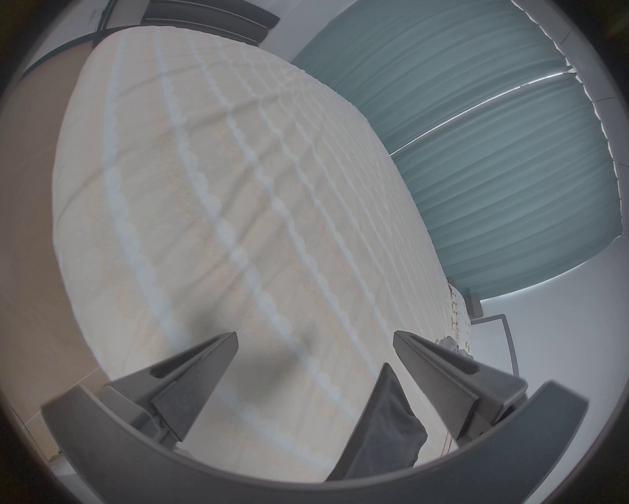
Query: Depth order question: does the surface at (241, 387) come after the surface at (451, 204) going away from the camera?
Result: no
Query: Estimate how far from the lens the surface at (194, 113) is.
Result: Somewhere near 143 millimetres.
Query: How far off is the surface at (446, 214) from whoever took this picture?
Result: Estimated at 1264 millimetres.
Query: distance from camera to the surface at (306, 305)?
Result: Around 181 millimetres.
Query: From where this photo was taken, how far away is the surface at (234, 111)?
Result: It's 186 millimetres away.
